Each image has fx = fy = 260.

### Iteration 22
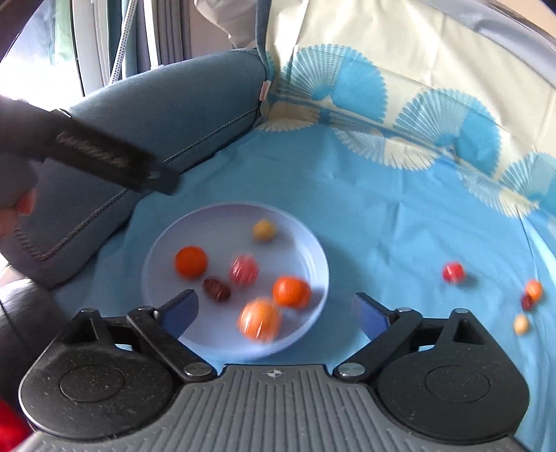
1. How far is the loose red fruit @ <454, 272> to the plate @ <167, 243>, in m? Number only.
0.359

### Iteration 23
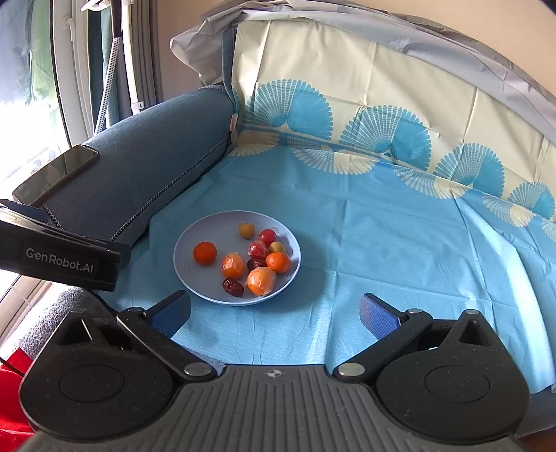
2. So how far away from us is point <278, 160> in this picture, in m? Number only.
0.676
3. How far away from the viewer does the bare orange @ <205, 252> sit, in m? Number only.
0.389
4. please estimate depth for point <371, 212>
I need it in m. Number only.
0.533
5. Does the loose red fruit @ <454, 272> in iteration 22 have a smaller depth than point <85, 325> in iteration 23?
no
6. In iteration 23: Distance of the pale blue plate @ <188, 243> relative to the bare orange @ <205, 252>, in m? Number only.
0.041
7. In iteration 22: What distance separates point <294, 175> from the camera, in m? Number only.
0.429
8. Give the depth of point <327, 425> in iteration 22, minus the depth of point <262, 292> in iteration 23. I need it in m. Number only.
-0.309
